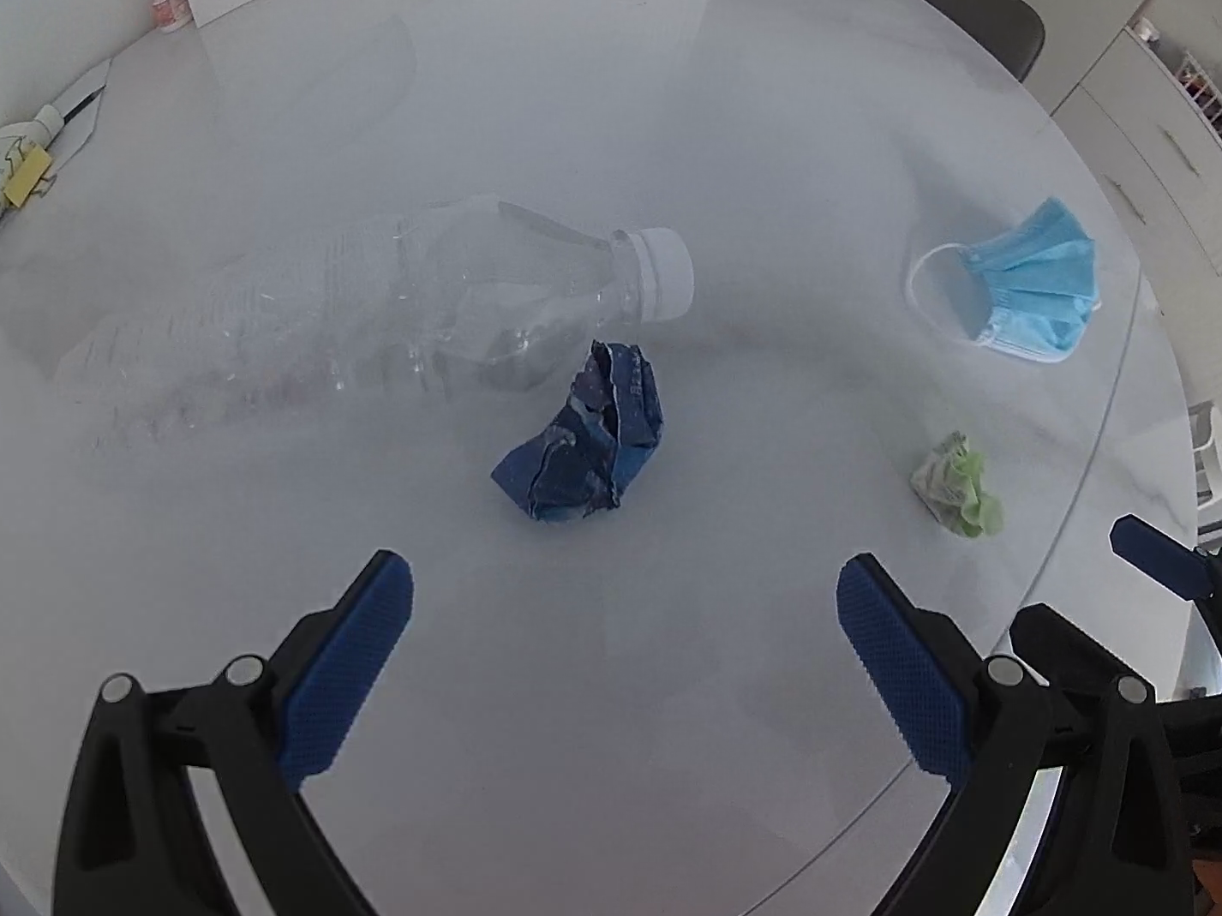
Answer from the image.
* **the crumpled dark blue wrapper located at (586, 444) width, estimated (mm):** 31
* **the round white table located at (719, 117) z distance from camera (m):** 0.256
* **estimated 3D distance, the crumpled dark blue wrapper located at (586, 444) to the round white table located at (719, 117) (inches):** 8.3
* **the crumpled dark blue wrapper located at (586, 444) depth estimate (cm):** 15.7
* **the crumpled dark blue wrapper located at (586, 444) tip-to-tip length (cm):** 5.9
